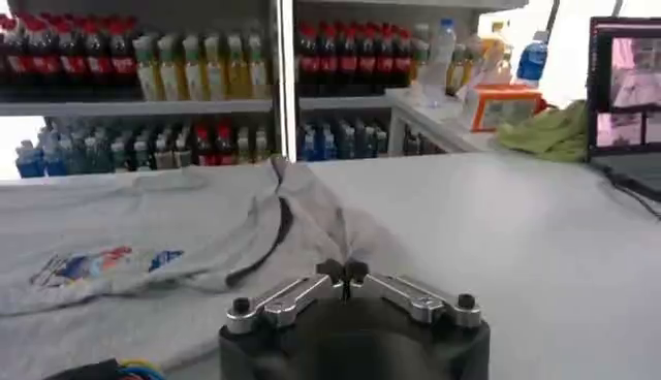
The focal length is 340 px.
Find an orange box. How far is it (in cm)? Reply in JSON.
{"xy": [499, 103], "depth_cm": 73.7}
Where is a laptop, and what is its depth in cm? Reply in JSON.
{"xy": [625, 38], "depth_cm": 59.7}
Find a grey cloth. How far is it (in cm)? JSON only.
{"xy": [150, 316], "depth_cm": 27.6}
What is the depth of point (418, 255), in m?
0.366
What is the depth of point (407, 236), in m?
0.396
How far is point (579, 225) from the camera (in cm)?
43.2
